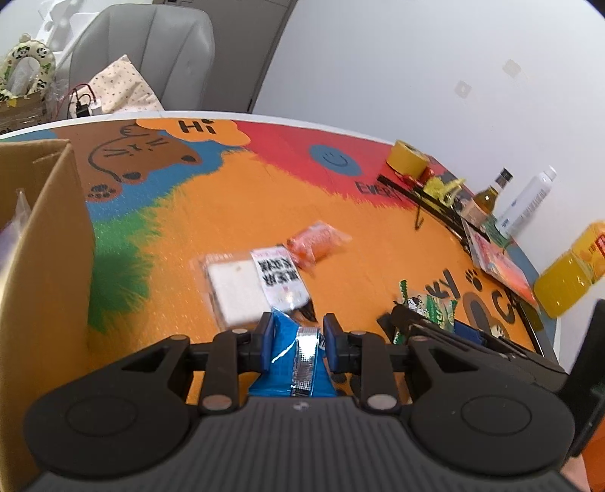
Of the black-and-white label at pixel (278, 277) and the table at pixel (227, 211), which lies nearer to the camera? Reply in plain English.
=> When the black-and-white label at pixel (278, 277) and the table at pixel (227, 211) are compared by distance to the camera, the closer is the black-and-white label.
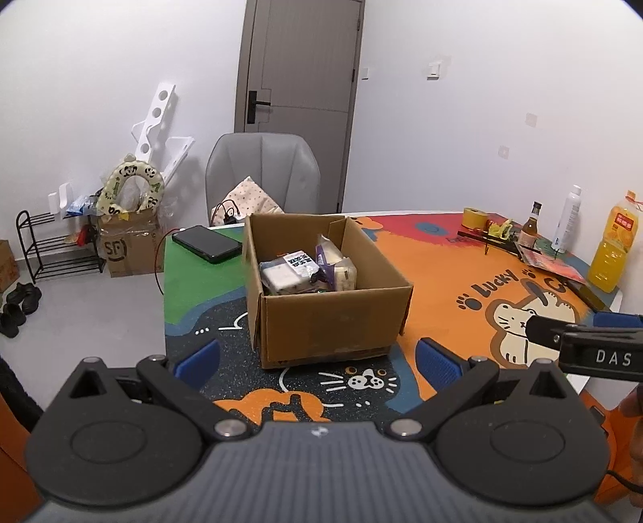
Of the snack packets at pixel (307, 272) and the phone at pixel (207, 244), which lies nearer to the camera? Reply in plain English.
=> When the snack packets at pixel (307, 272) and the phone at pixel (207, 244) are compared by distance to the camera, the closer is the snack packets.
